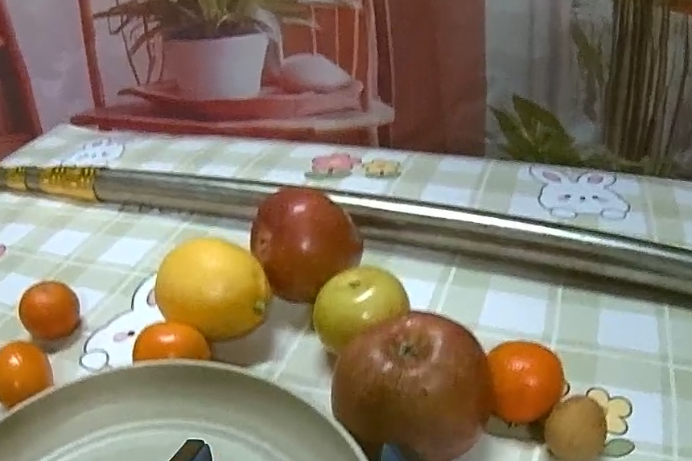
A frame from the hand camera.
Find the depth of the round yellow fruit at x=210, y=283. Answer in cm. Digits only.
29.8

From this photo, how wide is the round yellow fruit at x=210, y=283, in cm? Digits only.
6.1

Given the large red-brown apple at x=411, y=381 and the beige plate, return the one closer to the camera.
large red-brown apple

